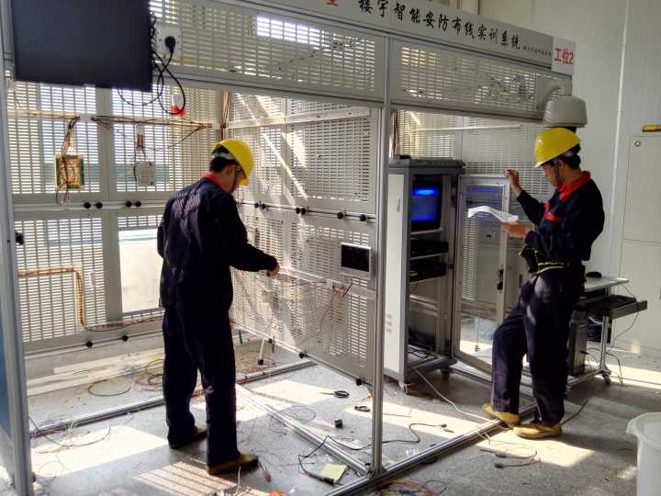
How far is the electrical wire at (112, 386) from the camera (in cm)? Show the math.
Opposite edges: (86, 391), (131, 385)
Real span across the line of sight ≈ 33.0 cm
Span in pixels = √((131 - 86)² + (391 - 385)²) = 45 px
Focal length ≈ 550 px
Distance = focal length × real span / span in pixels = 550 × 33.0 / 45 = 403.3 cm
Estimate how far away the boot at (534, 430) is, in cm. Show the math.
Opposite edges: (513, 430), (561, 430)
Real span across the line of sight ≈ 28.9 cm
Span in pixels = 561 - 513 = 48 px
Distance = focal length × real span / span in pixels = 550 × 28.9 / 48 = 331.1 cm
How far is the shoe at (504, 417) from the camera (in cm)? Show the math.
Opposite edges: (482, 409), (520, 423)
Real span across the line of sight ≈ 24.8 cm
Span in pixels = √((520 - 482)² + (423 - 409)²) = 40 px
Distance = focal length × real span / span in pixels = 550 × 24.8 / 40 = 341.0 cm
